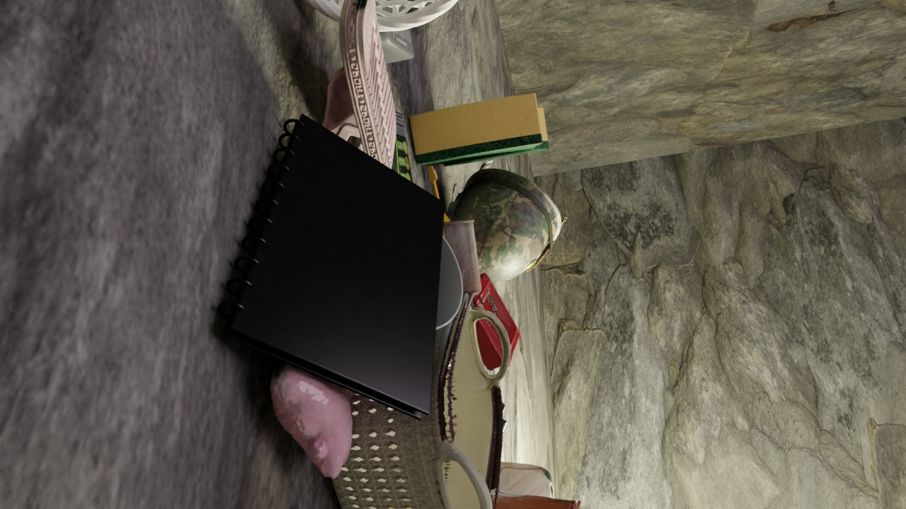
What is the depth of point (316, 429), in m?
0.461
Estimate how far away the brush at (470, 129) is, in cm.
108.1
